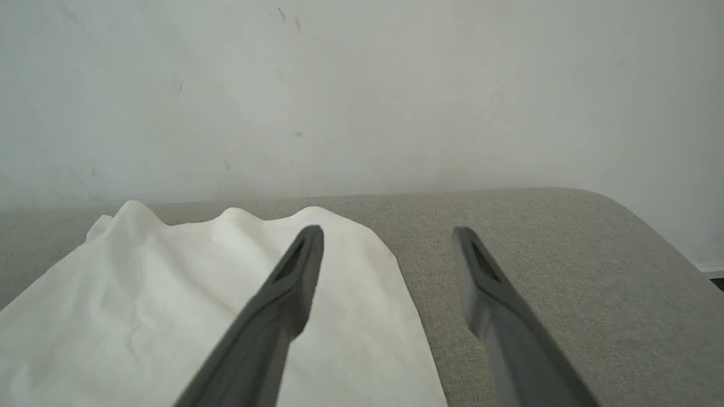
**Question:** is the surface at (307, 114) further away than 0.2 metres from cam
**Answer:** Yes.

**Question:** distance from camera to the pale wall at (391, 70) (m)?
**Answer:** 0.461

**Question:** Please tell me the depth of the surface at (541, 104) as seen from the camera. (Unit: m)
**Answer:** 0.475

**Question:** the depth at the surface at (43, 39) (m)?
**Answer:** 0.459

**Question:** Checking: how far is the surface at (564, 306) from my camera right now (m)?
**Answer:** 0.260

